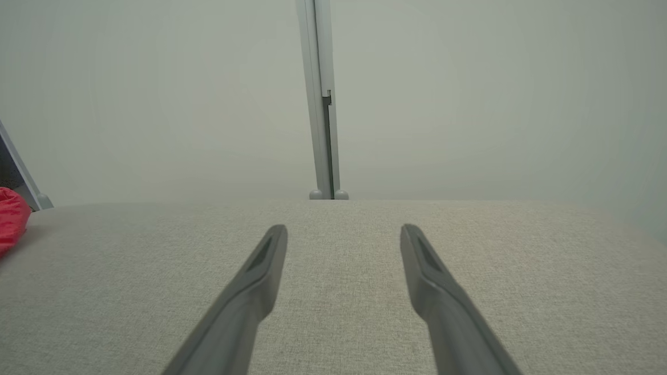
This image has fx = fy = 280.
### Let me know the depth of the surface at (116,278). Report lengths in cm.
Around 29.3 cm

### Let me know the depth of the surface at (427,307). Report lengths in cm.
Around 7.8 cm

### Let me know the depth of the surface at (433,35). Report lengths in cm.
Around 61.0 cm

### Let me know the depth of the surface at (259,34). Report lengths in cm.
Around 66.1 cm

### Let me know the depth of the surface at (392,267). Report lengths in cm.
Around 28.4 cm

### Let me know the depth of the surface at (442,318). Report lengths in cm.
Around 6.9 cm

